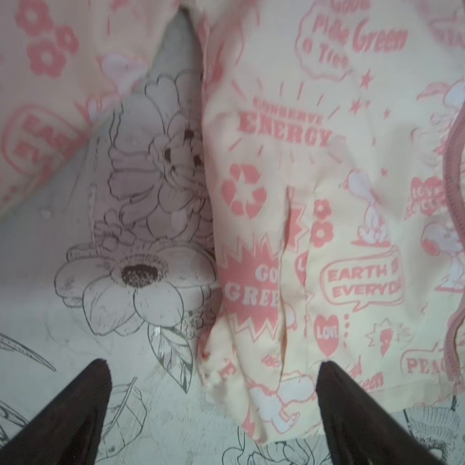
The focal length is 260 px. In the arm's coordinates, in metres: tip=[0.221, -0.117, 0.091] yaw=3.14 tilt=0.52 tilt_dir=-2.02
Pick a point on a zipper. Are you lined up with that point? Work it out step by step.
Zipper: at (464, 123)
Where the gripper would land: (186, 306)
Error right in the image ≈ 0.190 m
Error up in the image ≈ 0.117 m
Image right, in the arm's axes = (cos(yaw), sin(yaw)) = (cos(3.14), sin(3.14)) = (-1.000, 0.002)
Image up, in the arm's axes = (-sin(yaw), cos(yaw)) = (-0.002, -1.000)
Move = error right · image right + error up · image up = 0.190 · (-1.000, 0.002) + 0.117 · (-0.002, -1.000) = (-0.190, -0.117) m
Goal = tip + move = (0.221, -0.117) + (-0.190, -0.117) = (0.031, -0.234) m
Length of the move = √((-0.190)² + (-0.117)²) = 0.223 m
Lined up (within 0.02 m)? 0.223 ≥ 0.02, so no
